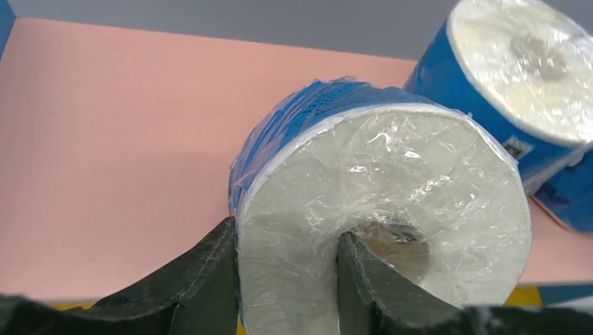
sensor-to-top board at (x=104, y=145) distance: 25 cm
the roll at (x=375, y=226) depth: 13 cm
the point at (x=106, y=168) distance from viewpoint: 24 cm
